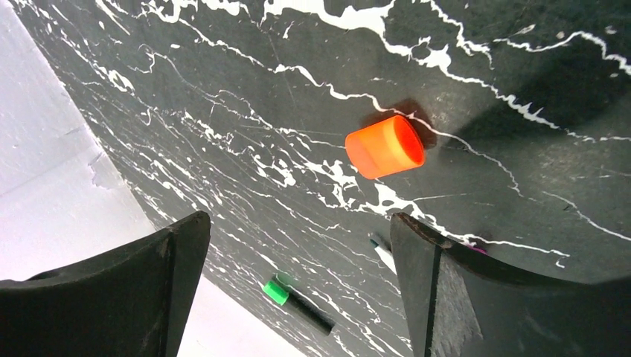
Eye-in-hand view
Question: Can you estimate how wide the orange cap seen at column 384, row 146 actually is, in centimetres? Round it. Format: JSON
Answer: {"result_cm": 3}

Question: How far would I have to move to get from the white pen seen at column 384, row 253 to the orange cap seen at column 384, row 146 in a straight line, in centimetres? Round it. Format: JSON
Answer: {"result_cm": 10}

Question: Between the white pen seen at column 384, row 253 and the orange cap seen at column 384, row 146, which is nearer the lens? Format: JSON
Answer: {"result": "orange cap"}

